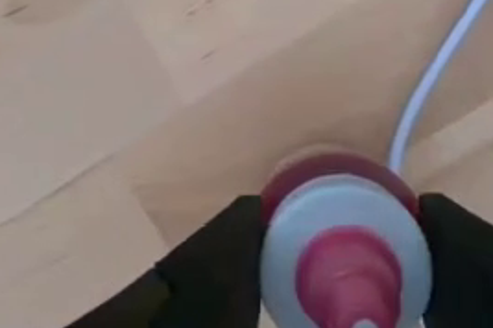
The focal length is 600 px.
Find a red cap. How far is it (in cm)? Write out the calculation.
Pixel: (348, 268)
Edges: (298, 292), (399, 292)
Size in the image = 399 - 298 = 101 px
Physical size ~ 1.4 cm
Distance = focal length * physical size / size in the image = 600 * 1.4 / 101 = 8.3 cm
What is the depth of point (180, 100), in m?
0.185
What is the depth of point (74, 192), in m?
0.187
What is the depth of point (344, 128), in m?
0.183
